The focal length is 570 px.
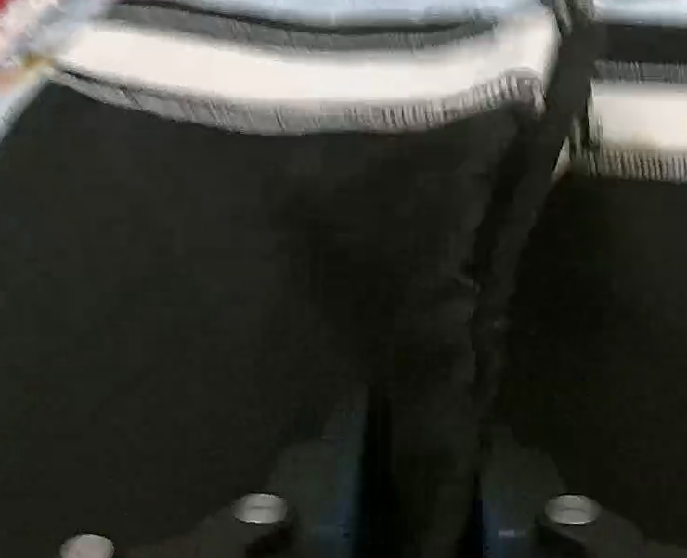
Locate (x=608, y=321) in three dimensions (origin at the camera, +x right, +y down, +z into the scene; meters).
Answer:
(0.063, 0.011, 0.127)

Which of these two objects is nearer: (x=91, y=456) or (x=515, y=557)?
(x=515, y=557)

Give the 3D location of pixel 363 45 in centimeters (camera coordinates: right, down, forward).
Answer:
(0.6, -8.2, 19.2)

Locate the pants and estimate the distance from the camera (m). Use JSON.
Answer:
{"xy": [130, 292], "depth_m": 0.174}

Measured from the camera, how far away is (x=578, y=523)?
0.071 m

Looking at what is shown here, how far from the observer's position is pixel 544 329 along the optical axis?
132 mm

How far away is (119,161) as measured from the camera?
0.208 m

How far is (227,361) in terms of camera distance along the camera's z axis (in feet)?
0.487

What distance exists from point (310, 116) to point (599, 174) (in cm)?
9.3

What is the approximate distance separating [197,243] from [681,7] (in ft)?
0.758

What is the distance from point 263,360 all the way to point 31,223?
0.443 feet

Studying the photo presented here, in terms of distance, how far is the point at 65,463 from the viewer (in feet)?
0.491

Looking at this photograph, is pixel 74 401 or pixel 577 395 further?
pixel 74 401

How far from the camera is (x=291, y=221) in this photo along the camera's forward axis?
0.164 meters

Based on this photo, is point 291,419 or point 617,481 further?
point 291,419

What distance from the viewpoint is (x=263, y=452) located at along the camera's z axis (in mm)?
126

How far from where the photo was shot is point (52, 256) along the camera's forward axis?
196 mm
